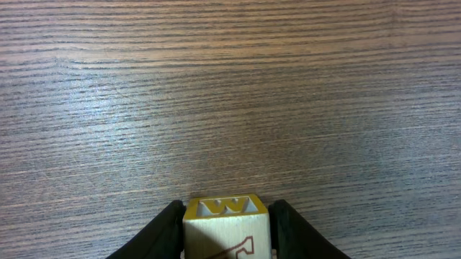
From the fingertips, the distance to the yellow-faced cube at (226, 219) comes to 0.017 meters.
